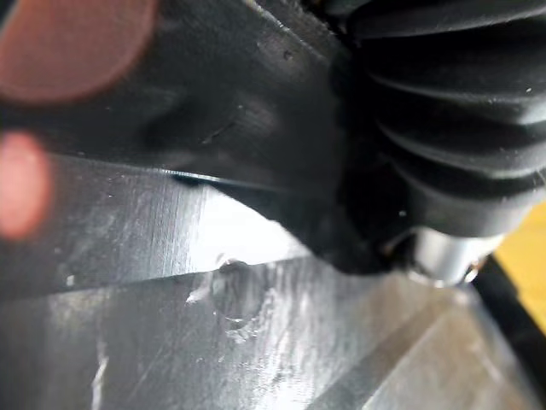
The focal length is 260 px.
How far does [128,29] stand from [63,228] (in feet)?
0.125

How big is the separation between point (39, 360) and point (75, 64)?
0.169ft

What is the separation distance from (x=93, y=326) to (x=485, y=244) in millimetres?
97

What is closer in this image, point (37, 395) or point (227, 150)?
point (37, 395)

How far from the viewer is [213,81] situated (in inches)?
2.30

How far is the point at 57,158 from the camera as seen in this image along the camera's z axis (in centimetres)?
4.5

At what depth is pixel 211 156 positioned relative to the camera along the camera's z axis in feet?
0.206

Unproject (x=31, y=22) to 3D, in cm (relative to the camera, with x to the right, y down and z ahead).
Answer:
(-4.1, -3.1, 4.1)

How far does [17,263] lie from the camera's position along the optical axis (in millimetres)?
42

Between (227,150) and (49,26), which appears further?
(227,150)

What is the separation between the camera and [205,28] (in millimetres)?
53

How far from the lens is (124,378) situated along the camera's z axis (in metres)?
0.051

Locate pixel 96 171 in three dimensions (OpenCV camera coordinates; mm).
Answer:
(-35, -8, 49)

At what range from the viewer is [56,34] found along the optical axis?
1.69 inches

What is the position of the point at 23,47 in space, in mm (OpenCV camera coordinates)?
(-42, -27, 41)

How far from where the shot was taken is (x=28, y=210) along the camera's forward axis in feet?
0.140

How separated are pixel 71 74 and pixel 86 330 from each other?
1.82 inches

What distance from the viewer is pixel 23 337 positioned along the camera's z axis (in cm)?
4.2

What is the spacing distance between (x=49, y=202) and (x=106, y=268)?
0.59 inches
